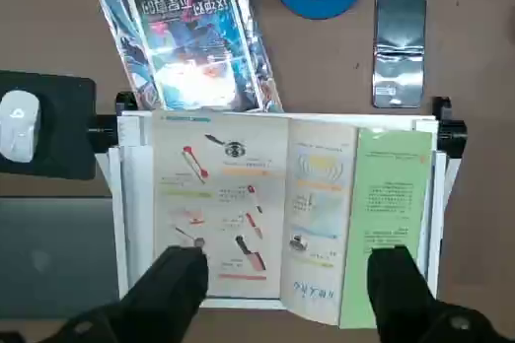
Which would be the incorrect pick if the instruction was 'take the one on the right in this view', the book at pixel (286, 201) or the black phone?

the book

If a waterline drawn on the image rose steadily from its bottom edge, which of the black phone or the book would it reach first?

the book

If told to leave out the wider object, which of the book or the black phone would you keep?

the black phone

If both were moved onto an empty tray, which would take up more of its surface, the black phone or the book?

the book

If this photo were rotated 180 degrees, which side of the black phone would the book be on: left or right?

right

